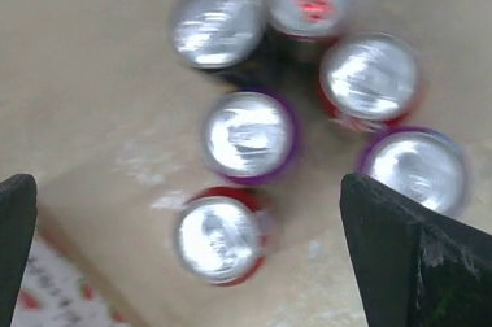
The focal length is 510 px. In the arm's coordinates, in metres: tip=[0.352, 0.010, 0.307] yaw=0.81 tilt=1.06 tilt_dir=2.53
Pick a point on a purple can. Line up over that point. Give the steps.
Purple can: at (251, 127)
Spot straight below the gripper: (282, 197)
Error right in the picture ≈ -0.007 m
Error up in the picture ≈ 0.042 m
Picture right, in the arm's axes = (cos(yaw), sin(yaw)) = (cos(0.81), sin(0.81)) = (0.689, 0.724)
Picture up, in the arm's axes = (-sin(yaw), cos(yaw)) = (-0.724, 0.689)
Move = error right · picture right + error up · picture up = -0.007 · (0.689, 0.724) + 0.042 · (-0.724, 0.689) = (-0.035, 0.024) m
Target = tip + move = (0.352, 0.010) + (-0.035, 0.024) = (0.317, 0.034) m
Length of the move = √((-0.035)² + 0.024²) = 0.042 m
Already lined up (within 0.02 m)? 0.042 ≥ 0.02, so no
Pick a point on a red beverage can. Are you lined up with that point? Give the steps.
Red beverage can: at (225, 238)
Spot straight below the gripper: (282, 197)
Error right in the picture ≈ -0.025 m
Error up in the picture ≈ -0.027 m
Picture right, in the arm's axes = (cos(yaw), sin(yaw)) = (cos(0.81), sin(0.81)) = (0.689, 0.724)
Picture up, in the arm's axes = (-sin(yaw), cos(yaw)) = (-0.724, 0.689)
Move = error right · picture right + error up · picture up = -0.025 · (0.689, 0.724) + (-0.027) · (-0.724, 0.689) = (0.002, -0.037) m
Target = tip + move = (0.352, 0.010) + (0.002, -0.037) = (0.354, -0.027) m
Length of the move = √(0.002² + (-0.037)²) = 0.037 m
Lined up (within 0.02 m)? 0.037 ≥ 0.02, so no
